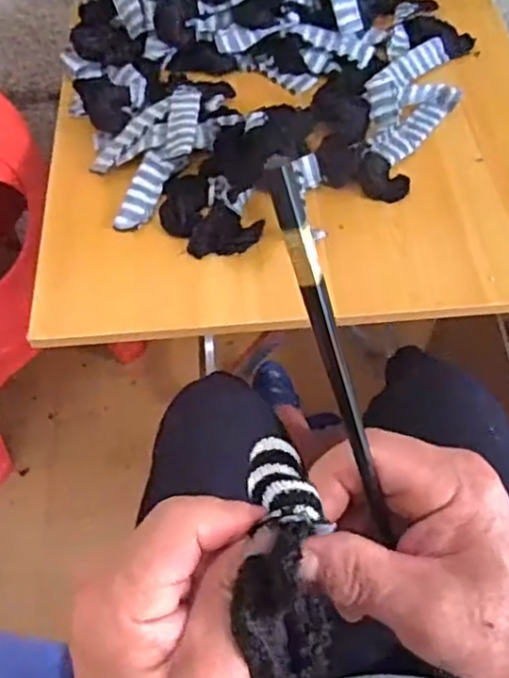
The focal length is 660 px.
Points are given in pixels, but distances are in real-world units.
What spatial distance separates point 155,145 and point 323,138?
192 mm

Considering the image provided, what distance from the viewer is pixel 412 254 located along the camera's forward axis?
2.272 ft

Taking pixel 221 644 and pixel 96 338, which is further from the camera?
pixel 96 338

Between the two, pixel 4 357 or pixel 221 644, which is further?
pixel 4 357

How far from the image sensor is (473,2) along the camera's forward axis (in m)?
0.94

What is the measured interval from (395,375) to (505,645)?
0.48 meters

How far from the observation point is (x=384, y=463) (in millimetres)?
249

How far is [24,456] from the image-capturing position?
1137 mm

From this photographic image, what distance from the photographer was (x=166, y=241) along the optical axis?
704 millimetres

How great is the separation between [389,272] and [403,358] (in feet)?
0.30

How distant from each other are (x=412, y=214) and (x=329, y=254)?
0.345 ft

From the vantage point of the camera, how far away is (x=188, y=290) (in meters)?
0.69

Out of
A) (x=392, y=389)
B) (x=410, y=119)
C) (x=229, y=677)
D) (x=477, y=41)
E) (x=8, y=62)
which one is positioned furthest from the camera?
(x=8, y=62)

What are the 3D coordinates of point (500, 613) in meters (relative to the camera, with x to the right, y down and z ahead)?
(0.088, 0.098, 0.234)

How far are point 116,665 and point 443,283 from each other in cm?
53.9

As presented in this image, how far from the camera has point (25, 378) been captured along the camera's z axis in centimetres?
118.5

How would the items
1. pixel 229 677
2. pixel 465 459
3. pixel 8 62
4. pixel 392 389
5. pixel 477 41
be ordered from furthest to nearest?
pixel 8 62
pixel 477 41
pixel 392 389
pixel 465 459
pixel 229 677

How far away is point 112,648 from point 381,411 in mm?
534

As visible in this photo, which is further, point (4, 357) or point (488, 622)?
point (4, 357)

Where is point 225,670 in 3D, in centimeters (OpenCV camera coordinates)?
(-0.9, 11.0, 22.0)

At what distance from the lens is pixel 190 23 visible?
85.3 cm

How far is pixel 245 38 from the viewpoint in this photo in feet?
2.81

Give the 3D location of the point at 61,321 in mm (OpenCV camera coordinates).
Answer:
(-188, -17, 658)
